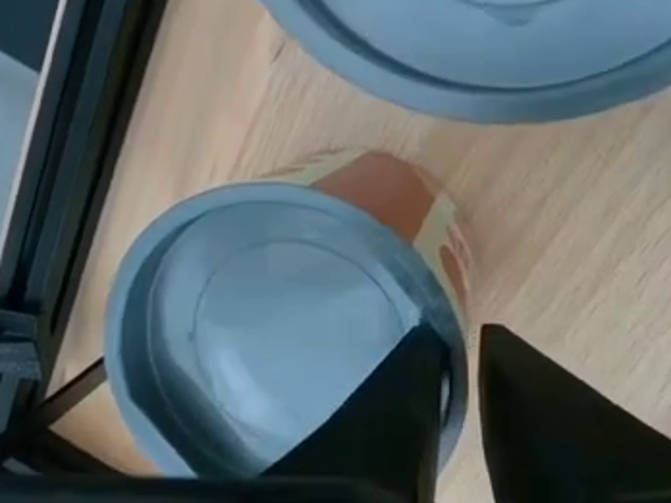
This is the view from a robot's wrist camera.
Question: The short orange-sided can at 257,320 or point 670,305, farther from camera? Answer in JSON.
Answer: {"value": "point 670,305"}

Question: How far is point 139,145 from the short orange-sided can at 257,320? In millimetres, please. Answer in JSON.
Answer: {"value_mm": 124}

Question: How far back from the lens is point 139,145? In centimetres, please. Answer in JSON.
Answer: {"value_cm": 21.7}

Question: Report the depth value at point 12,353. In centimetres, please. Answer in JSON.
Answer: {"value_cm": 23.0}

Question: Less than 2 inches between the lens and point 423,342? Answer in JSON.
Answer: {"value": false}

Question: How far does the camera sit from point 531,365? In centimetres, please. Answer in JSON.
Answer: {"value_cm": 8.5}

